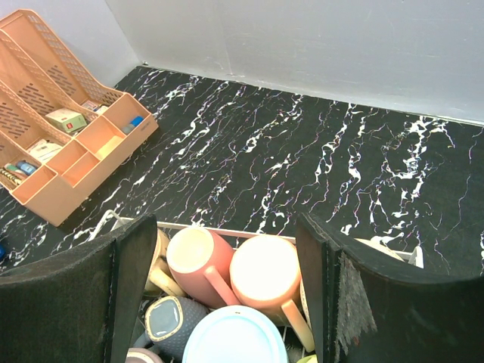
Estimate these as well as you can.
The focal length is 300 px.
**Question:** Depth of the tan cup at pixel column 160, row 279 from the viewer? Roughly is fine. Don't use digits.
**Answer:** thirty-seven centimetres

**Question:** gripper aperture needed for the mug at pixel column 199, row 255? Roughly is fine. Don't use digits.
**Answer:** seven centimetres

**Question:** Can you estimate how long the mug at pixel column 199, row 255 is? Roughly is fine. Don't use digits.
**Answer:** ten centimetres

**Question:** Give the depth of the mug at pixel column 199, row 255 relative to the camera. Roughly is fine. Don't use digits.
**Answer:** thirty-three centimetres

